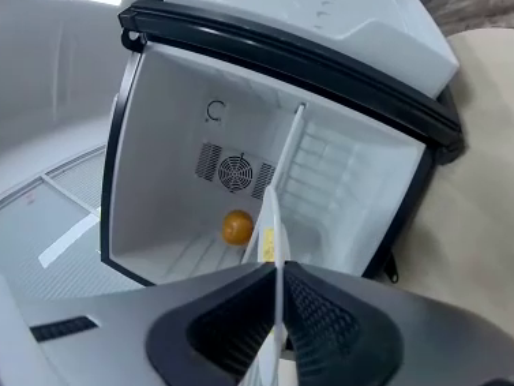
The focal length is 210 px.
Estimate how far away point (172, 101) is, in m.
0.351
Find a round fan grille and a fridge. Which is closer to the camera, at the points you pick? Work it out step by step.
Round fan grille: at (235, 172), depth ≈ 47.7 cm
Fridge: at (295, 79), depth ≈ 23.5 cm
Depths: 23.5 < 47.7
Closer to the camera: fridge
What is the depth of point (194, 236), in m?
0.465
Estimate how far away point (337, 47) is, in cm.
20.7
